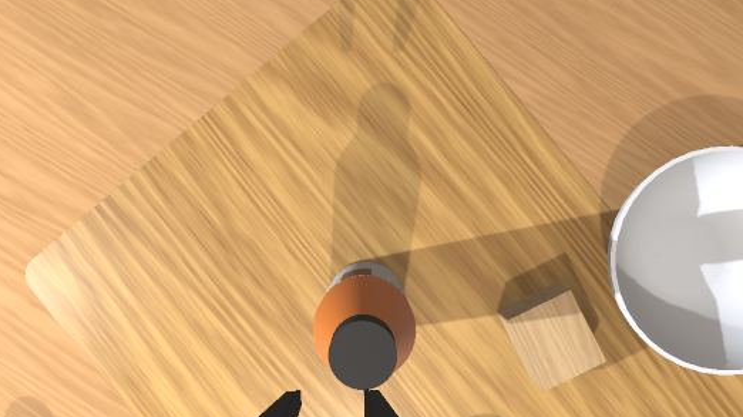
1. Looking down from my wrist, is the bowl at (718, 261) off to my left?
No
2. Measure the sideways offset of the spot at pixel (705, 127) from the jaws. Spell it out.
Right by twenty-six centimetres
3. Teleop here — fingers closer to the bottle at (363, 333) or the block at (551, 336)?
The bottle
4. How far vertically does the bowl at (718, 261) sit from the gripper's forward line, in the gripper's own frame? Spell it out.
Up by three centimetres
5. image from the wrist: is it up or down to get on the spot at pixel (705, 127)
Up
